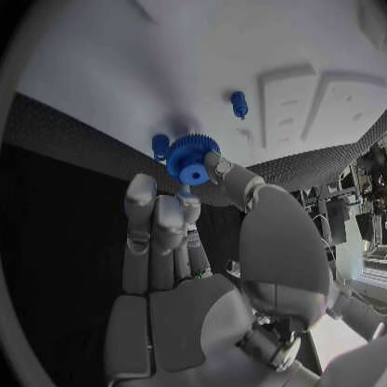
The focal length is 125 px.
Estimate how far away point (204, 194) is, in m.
0.43
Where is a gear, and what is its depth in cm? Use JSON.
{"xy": [193, 159], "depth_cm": 11.9}
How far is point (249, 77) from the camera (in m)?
0.08
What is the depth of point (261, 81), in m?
0.08
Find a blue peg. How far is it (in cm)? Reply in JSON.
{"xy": [239, 103], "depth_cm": 9.5}
